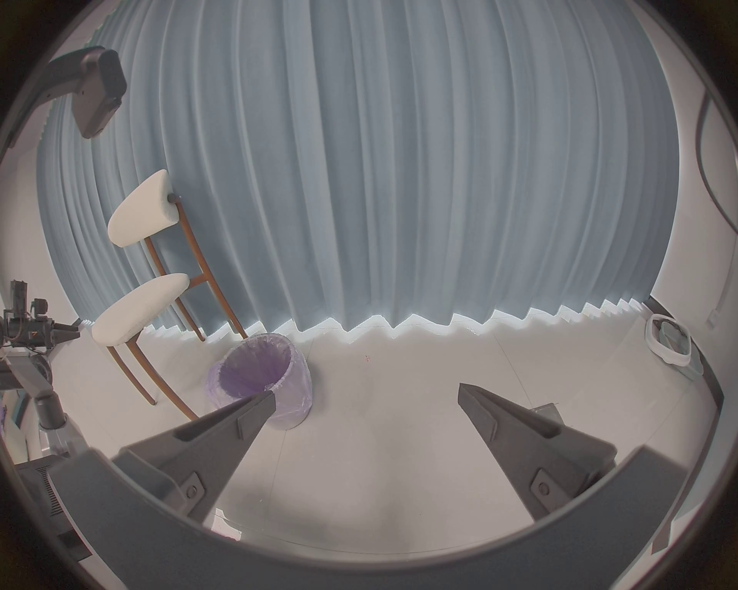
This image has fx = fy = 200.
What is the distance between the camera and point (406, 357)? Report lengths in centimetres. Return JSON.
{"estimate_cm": 74.9}
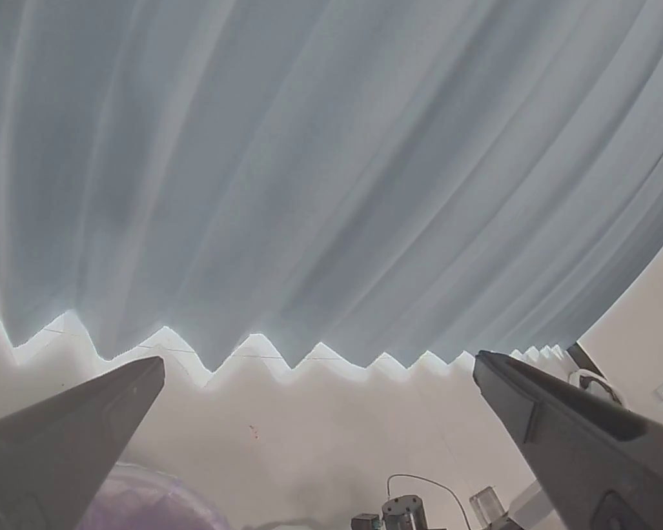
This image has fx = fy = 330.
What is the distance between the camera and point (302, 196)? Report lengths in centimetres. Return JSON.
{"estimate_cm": 45.2}
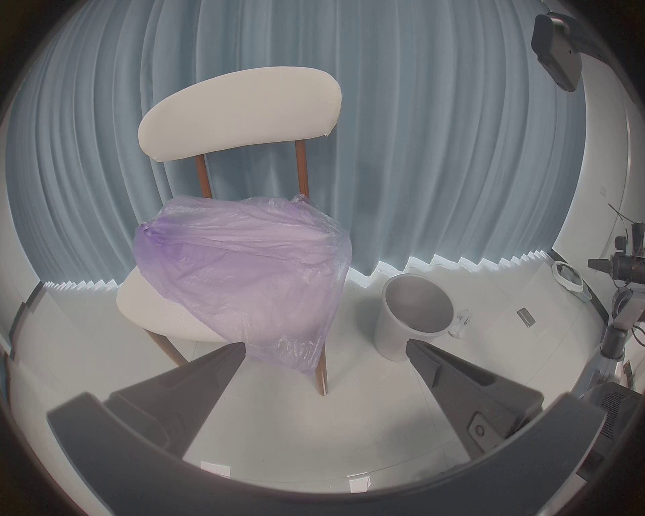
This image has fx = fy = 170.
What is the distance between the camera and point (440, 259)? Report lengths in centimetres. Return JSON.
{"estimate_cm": 99.1}
